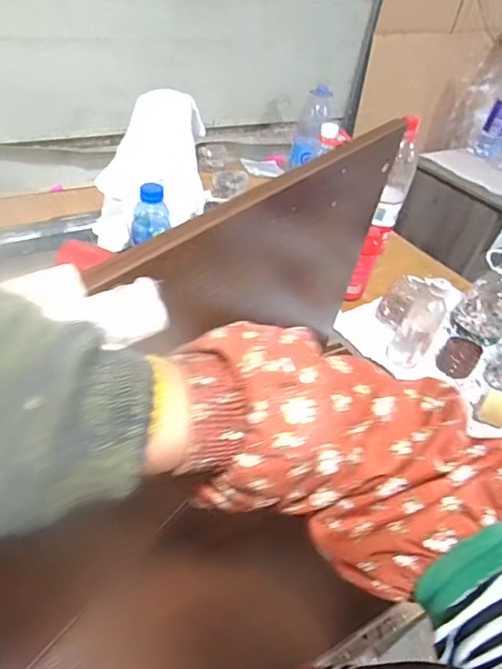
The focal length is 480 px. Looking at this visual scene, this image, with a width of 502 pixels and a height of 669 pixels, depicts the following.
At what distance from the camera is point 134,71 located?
49.50 inches

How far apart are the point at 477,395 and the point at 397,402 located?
2.177ft

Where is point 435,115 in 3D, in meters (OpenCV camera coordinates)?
(0.646, -0.764, 1.812)

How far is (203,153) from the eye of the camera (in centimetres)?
138.7

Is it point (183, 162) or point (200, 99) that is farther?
point (200, 99)

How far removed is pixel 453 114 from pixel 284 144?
2.540ft

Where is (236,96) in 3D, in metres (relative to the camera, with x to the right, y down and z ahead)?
(-0.046, -0.659, 1.400)

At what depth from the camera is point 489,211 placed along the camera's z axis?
59.73 inches

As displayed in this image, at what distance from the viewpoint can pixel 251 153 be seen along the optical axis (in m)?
1.58

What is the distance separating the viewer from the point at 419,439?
0.833 ft

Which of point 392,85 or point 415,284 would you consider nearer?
point 415,284

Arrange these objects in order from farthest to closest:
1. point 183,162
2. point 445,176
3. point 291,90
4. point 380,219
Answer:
point 445,176 > point 291,90 > point 380,219 > point 183,162

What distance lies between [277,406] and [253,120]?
1.41 m

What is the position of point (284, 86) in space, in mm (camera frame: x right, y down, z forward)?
(91, -717, 1476)

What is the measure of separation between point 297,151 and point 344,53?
1.101ft

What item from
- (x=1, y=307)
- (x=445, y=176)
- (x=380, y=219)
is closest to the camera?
(x=1, y=307)

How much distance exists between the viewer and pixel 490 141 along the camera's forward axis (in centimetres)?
181.2

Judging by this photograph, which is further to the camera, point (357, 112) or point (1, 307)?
point (357, 112)

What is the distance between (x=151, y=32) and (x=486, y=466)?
1309mm

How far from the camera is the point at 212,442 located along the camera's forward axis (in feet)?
0.68

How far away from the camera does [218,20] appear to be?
1.26 meters

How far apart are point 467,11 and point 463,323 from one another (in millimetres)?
1318

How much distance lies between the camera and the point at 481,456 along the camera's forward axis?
246 mm
